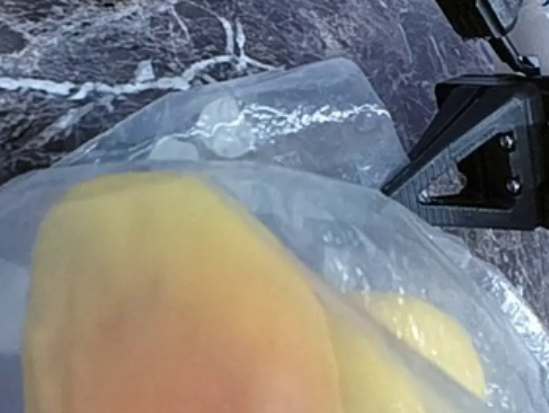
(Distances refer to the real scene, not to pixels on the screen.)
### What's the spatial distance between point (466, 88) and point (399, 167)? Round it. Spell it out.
Six centimetres

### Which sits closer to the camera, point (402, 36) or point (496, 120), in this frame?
Point (496, 120)

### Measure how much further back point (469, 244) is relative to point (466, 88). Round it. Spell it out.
Nine centimetres

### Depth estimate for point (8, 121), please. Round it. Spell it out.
Sixteen centimetres

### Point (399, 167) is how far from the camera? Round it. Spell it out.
Twenty-three centimetres

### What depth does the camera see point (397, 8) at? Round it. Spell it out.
Forty-two centimetres

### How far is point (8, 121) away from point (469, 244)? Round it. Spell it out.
Twenty-eight centimetres

